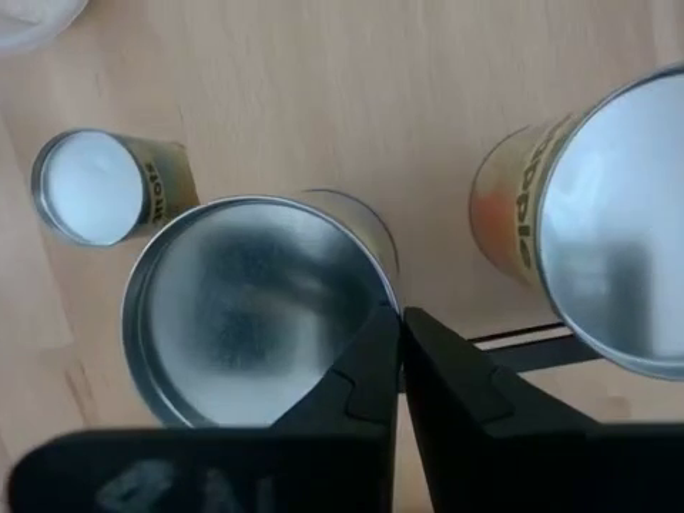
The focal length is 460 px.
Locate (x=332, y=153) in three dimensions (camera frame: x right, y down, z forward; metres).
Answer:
(-0.004, -0.044, 0.193)

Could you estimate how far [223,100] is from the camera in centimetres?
19.5

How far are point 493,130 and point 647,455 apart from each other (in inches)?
6.78

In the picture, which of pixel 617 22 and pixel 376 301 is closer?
pixel 376 301

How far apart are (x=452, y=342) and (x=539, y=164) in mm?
52

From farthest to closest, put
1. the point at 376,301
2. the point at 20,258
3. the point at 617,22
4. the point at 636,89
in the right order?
1. the point at 20,258
2. the point at 617,22
3. the point at 376,301
4. the point at 636,89

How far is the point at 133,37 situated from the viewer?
34.1cm

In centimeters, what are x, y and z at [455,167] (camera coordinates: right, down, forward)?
(4.7, -3.7, 18.9)

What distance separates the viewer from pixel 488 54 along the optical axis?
0.593ft

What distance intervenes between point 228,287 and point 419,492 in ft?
1.075

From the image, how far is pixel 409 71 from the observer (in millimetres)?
185

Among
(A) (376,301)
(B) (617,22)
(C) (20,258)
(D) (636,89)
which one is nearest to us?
(D) (636,89)

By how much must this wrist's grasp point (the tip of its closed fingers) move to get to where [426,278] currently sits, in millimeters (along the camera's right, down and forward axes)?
(23, -9, 89)

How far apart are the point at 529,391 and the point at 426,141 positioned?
0.141 meters

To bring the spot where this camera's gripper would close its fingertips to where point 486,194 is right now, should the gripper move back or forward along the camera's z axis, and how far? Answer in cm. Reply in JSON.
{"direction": "forward", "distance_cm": 4.7}

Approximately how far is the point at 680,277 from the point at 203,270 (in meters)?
0.115

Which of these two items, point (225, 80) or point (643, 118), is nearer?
point (643, 118)

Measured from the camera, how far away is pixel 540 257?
0.100 meters

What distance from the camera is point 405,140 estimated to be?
0.190 metres

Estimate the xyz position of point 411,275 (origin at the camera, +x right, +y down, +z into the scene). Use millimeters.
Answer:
(30, 8, 198)

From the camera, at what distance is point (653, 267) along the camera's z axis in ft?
0.316

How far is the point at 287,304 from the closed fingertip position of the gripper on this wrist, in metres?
0.033

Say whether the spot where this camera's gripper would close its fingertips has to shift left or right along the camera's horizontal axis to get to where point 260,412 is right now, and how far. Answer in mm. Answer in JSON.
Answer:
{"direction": "left", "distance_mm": 36}

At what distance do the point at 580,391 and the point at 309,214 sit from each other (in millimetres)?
326

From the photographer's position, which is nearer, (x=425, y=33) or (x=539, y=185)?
(x=539, y=185)

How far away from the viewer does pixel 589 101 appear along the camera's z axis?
0.179 metres

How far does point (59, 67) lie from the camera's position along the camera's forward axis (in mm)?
350
